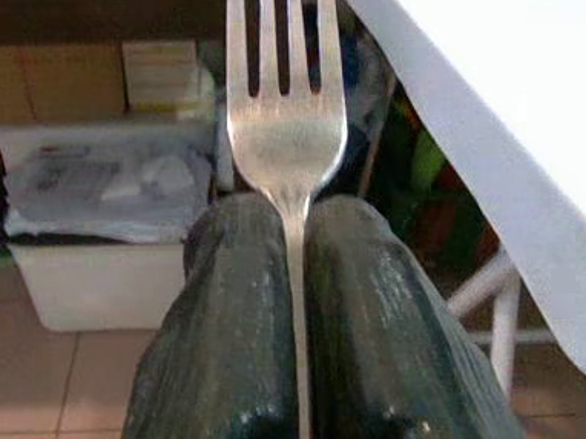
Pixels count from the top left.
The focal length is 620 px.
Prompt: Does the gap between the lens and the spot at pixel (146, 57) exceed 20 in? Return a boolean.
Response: true

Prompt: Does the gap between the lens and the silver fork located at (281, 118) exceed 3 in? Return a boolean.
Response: true

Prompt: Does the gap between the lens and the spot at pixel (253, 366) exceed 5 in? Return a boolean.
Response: false

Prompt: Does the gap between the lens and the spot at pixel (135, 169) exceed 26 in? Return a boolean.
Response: true

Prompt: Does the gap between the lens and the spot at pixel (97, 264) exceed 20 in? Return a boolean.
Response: true

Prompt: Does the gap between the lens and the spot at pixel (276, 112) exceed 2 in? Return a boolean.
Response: true

